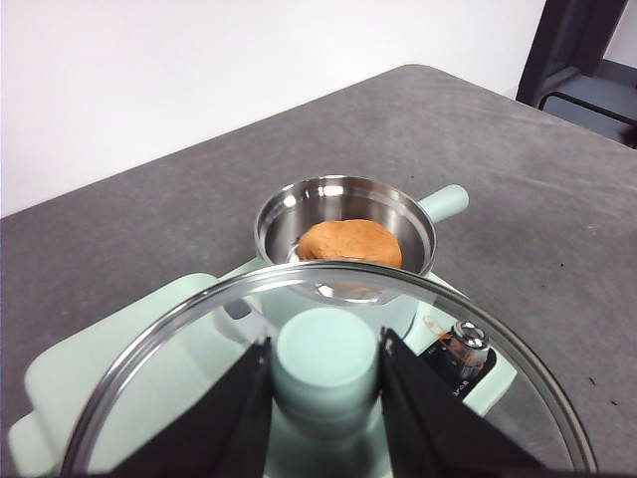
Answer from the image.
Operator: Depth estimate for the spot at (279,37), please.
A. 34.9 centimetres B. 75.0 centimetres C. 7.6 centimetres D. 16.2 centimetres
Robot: B
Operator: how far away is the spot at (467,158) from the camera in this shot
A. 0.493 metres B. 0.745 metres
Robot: B
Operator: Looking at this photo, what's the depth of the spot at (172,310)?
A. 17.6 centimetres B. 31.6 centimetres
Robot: A
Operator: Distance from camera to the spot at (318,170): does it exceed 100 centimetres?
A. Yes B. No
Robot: B
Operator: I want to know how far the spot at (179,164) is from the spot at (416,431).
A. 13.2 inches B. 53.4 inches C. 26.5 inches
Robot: C
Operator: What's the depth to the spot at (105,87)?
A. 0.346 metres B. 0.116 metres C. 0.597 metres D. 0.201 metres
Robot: C
